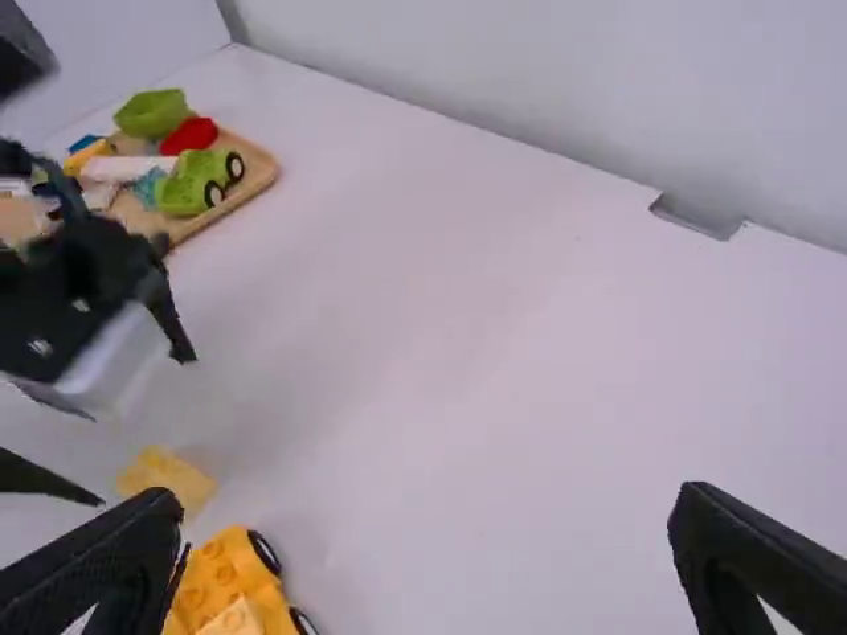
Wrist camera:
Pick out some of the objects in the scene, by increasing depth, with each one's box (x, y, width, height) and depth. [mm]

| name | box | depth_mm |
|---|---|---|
| yellow toy car | [164, 525, 154, 110] | 258 |
| yellow toy block | [172, 525, 107, 107] | 263 |
| yellow toy block | [116, 446, 101, 73] | 311 |
| green toy car | [154, 149, 92, 68] | 494 |
| blue toy block | [131, 167, 37, 43] | 530 |
| wooden tray | [0, 128, 281, 118] | 559 |
| yellow toy block | [64, 139, 51, 38] | 560 |
| green toy bowl | [114, 89, 77, 50] | 574 |
| red toy block | [160, 116, 58, 40] | 585 |

